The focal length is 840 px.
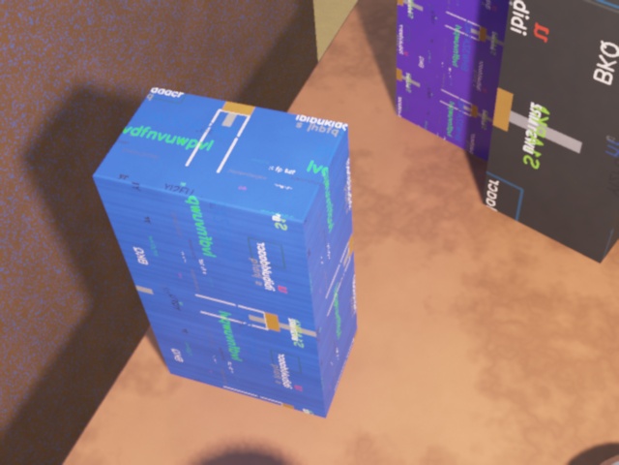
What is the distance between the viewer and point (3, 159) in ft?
2.27

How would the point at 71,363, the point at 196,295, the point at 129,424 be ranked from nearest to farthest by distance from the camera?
the point at 196,295, the point at 129,424, the point at 71,363

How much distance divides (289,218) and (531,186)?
0.767 ft

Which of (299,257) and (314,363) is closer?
(299,257)

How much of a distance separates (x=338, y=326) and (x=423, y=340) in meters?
0.07

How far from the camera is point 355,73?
26.04 inches

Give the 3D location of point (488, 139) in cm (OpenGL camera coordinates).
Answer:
(12.3, 6.3, -57.5)

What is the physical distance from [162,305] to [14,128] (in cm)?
33.1

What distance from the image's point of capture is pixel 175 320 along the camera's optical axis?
44.4cm

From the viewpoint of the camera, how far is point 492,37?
1.684 ft

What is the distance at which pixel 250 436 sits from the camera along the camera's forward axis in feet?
1.54

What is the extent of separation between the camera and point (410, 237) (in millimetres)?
552

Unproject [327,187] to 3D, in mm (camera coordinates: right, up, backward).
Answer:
(8, 20, -366)

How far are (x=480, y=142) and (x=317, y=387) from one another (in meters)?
0.23

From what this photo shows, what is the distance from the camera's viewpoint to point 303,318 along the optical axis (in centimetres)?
39.8

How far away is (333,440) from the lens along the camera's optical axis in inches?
18.31

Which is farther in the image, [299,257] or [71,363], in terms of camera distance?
[71,363]
